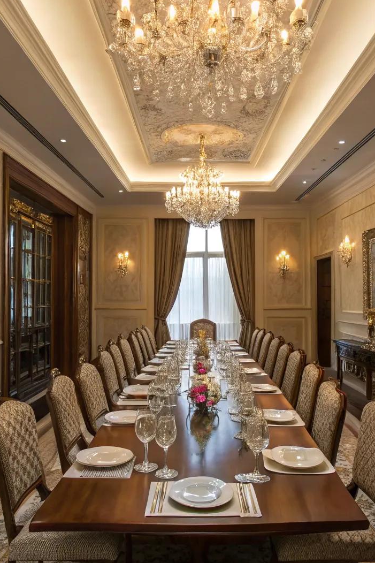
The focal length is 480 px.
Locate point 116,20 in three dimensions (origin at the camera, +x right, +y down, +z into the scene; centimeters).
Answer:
(-50, -183, 325)

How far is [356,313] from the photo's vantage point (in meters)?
6.43

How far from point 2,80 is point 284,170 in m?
4.03

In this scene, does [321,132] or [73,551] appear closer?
[73,551]

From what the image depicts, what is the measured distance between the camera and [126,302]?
28.0 ft

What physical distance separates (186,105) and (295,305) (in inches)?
182

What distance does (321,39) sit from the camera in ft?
11.6

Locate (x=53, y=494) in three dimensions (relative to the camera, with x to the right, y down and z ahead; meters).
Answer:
(-0.48, 0.76, 1.78)

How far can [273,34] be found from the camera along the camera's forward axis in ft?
8.62

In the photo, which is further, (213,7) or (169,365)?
(169,365)

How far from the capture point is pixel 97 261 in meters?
8.55

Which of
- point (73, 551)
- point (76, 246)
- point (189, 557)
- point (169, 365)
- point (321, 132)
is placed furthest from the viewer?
point (76, 246)

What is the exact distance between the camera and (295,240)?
8.55 metres

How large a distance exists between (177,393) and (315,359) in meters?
5.65

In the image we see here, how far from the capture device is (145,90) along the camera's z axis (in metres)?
4.49

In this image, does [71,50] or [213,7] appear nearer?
[213,7]

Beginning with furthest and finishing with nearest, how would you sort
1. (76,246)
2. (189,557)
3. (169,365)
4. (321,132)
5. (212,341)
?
(76,246), (212,341), (321,132), (169,365), (189,557)

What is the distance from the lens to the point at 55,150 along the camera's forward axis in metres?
5.21

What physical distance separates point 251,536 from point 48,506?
0.69 m

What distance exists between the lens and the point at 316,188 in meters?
7.07

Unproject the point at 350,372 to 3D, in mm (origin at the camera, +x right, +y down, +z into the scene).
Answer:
(2075, 1153, 6131)

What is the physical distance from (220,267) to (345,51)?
5.69 m

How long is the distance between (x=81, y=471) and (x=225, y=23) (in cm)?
247
